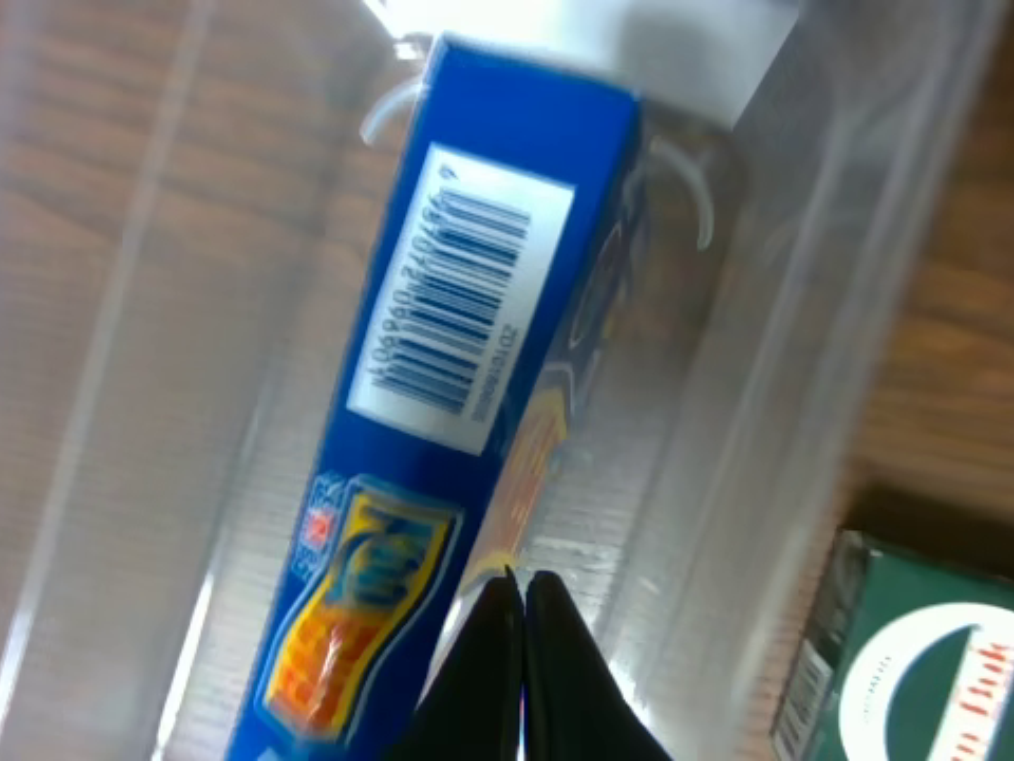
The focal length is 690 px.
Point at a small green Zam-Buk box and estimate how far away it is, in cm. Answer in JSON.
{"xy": [953, 669], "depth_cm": 15.5}
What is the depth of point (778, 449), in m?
0.183
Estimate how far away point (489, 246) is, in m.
0.088
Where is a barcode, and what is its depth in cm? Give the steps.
Pixel: (474, 252)
Edges: (412, 431), (503, 168)
Size in pixels = sqrt((503 - 412)^2 + (431 - 168)^2) = 278 px
Real size ≈ 3.6 cm
Distance from the camera = focal length * real size / size in pixels = 690 * 3.6 / 278 = 8.9 cm
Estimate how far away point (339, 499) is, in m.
0.092
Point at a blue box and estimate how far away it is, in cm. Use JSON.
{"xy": [516, 193], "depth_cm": 8.8}
